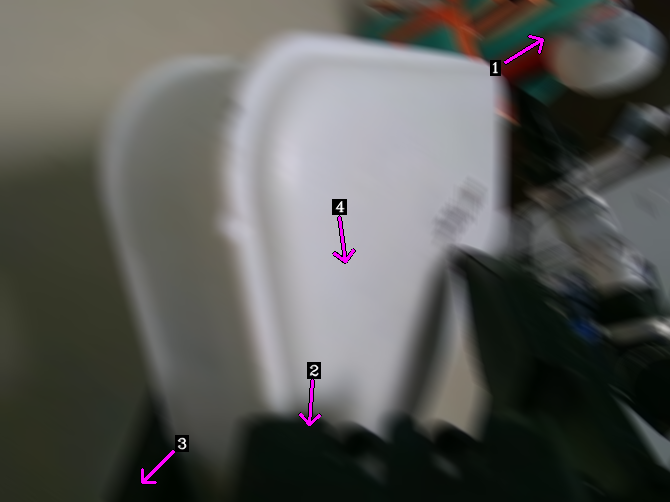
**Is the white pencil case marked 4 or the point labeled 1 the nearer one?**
the white pencil case marked 4

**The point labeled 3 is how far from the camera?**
~6.7 centimeters

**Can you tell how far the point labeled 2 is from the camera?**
~6.6 centimeters

